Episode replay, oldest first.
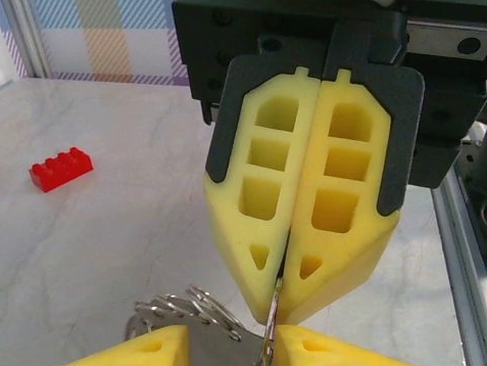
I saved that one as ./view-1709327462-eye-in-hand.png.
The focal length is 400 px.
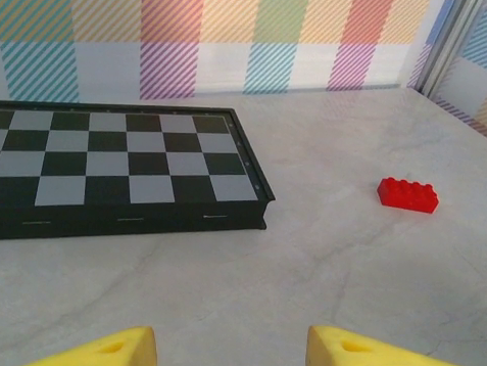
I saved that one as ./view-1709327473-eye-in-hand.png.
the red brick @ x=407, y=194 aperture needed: 34 mm.
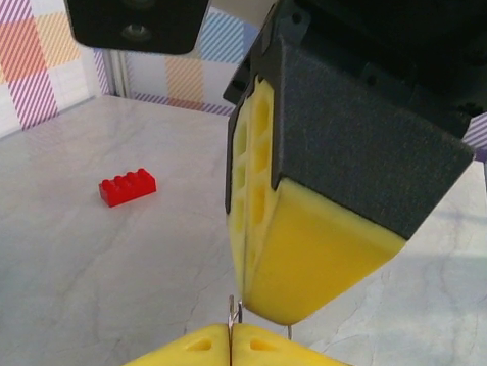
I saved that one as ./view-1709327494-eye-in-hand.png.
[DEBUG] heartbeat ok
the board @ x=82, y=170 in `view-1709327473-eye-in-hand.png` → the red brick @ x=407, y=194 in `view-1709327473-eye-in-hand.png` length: 368 mm.
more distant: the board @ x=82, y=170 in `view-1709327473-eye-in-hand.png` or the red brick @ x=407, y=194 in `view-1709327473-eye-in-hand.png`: The red brick.
